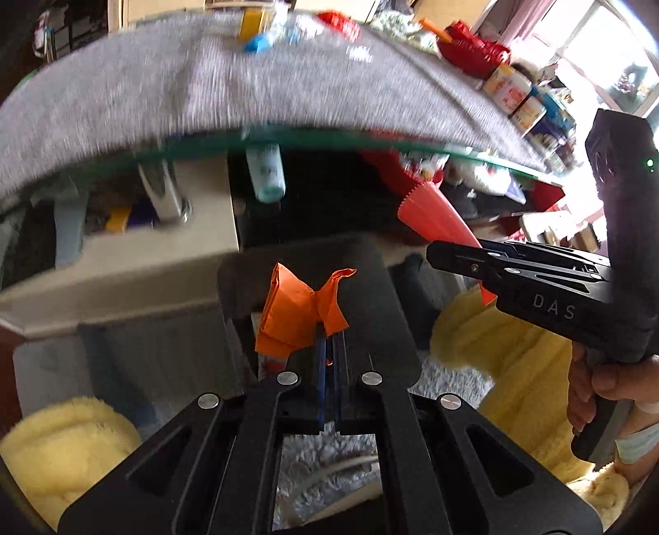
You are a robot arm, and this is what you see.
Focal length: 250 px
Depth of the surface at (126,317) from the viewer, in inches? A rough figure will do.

13 inches.

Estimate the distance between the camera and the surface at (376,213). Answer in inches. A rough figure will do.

14 inches.

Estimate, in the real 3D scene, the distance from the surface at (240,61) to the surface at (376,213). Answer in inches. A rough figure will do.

11 inches.

